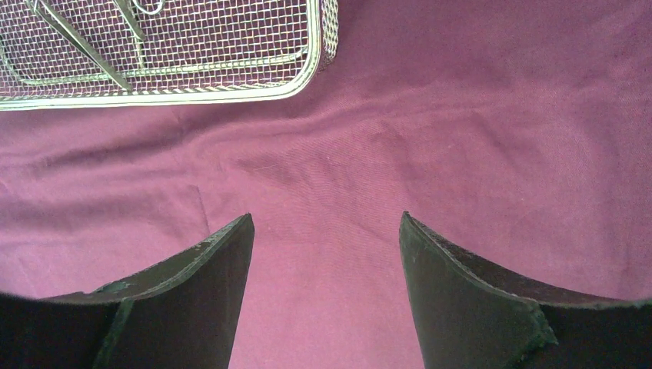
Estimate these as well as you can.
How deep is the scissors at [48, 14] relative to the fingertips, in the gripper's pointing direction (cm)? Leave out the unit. 19.9
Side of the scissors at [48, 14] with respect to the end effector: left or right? left
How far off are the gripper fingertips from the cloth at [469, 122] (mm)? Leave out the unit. 124
